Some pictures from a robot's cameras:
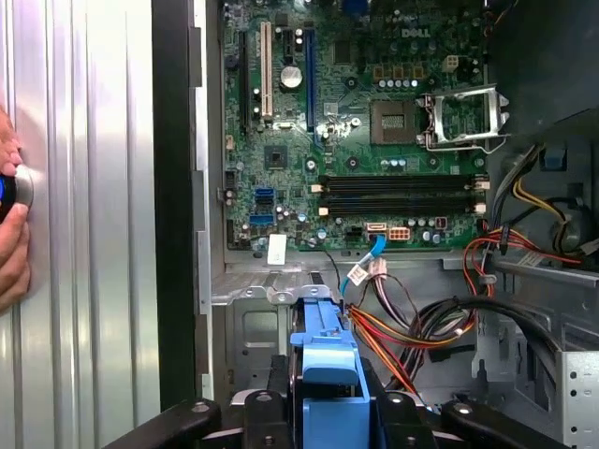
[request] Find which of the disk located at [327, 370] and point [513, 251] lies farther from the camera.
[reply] Point [513, 251].
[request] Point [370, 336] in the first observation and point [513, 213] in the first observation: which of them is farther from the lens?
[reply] Point [513, 213] in the first observation.
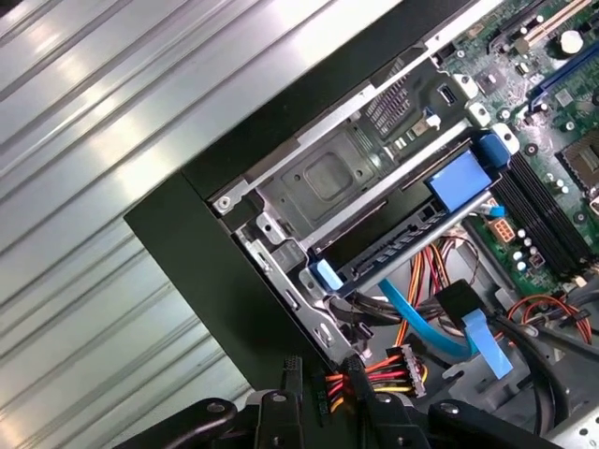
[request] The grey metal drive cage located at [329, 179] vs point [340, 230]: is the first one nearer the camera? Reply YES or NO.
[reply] NO.
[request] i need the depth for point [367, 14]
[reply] 34.5 centimeters.
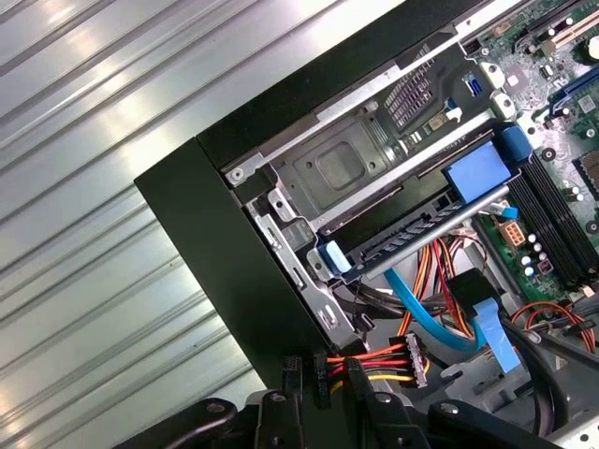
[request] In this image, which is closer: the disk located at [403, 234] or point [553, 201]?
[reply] The disk located at [403, 234].
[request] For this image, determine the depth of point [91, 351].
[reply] 35.1 centimeters.
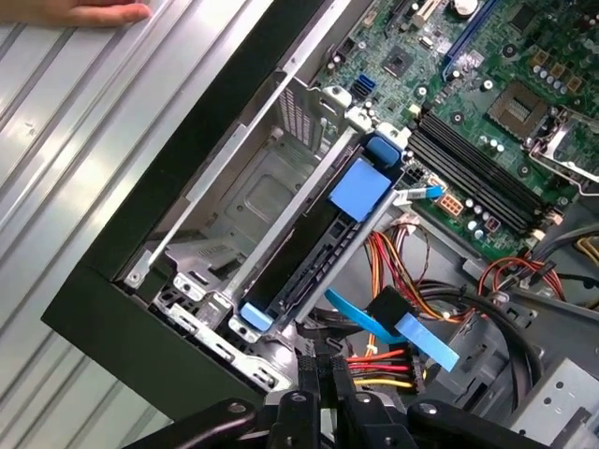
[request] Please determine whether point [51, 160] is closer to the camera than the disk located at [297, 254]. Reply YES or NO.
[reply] NO.
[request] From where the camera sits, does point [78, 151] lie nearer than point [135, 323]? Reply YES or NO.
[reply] NO.
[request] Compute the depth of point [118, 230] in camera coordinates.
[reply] 17.2 centimeters.
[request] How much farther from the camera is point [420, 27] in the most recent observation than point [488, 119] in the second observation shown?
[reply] 13.4 centimeters.
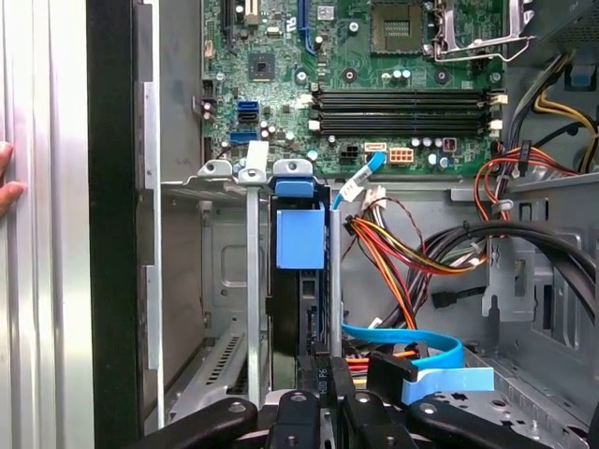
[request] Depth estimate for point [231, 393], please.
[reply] 20.6 centimeters.
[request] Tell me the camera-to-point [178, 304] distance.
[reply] 24.7 centimeters.
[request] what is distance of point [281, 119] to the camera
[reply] 30.2 centimeters.
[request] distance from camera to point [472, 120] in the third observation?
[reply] 18.6 centimeters.
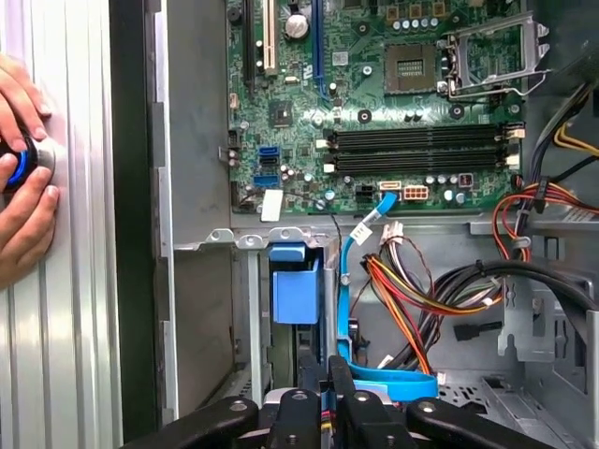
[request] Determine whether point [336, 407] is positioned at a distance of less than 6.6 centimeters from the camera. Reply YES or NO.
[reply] NO.
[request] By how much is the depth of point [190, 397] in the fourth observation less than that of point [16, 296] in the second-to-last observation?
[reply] 15.1 centimeters.
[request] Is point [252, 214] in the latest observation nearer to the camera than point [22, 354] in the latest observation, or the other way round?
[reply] Point [252, 214] in the latest observation.
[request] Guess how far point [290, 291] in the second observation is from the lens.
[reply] 17.9 centimeters.
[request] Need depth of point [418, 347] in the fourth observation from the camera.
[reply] 17.0 centimeters.
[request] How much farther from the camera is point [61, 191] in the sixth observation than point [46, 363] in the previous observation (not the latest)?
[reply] 4.9 centimeters.
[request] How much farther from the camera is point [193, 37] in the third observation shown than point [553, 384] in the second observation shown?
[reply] 9.9 centimeters.
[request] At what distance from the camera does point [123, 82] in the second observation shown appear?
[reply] 34.5 centimeters.
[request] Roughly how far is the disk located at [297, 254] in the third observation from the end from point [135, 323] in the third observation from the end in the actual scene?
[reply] 8.5 centimeters.
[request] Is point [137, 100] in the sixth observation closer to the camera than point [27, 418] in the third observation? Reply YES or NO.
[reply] YES.
